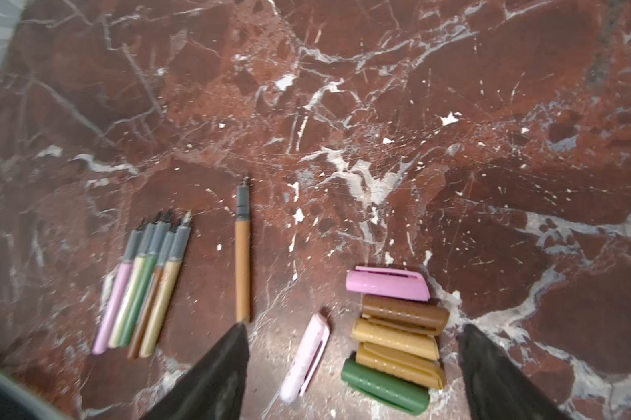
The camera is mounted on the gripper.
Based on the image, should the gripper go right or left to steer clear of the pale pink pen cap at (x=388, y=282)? left
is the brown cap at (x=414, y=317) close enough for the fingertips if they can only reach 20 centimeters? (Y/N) Y
